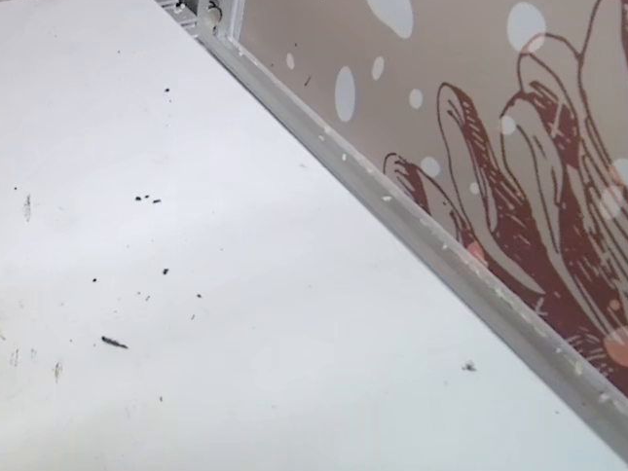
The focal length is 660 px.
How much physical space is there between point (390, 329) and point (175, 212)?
0.320 feet

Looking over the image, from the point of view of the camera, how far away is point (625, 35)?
11.89 inches

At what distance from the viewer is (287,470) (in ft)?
0.696

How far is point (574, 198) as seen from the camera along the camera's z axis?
33.2cm

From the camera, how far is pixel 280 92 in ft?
1.520

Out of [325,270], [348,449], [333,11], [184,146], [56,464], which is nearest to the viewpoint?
[56,464]

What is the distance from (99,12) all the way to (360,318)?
0.849 feet

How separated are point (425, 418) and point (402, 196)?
7.10 inches

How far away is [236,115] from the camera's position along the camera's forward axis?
350mm

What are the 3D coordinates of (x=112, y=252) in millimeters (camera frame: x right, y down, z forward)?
(-81, 6, 261)

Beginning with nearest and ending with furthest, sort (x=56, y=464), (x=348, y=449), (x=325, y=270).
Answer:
(x=56, y=464) < (x=348, y=449) < (x=325, y=270)

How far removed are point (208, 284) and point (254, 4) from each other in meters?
0.275

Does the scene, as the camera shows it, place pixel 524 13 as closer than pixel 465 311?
No

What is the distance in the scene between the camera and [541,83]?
33.2 cm

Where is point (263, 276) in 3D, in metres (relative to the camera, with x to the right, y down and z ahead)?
(-0.021, 0.016, 0.271)

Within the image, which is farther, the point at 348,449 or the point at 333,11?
the point at 333,11

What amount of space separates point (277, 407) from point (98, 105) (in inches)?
7.32

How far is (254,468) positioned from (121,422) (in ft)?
0.147

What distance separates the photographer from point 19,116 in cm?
31.2

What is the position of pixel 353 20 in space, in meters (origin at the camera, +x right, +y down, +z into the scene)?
(0.016, -0.111, 0.408)

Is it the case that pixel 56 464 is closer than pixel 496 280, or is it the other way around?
pixel 56 464

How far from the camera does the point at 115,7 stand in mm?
413

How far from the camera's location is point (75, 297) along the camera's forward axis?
0.239 m
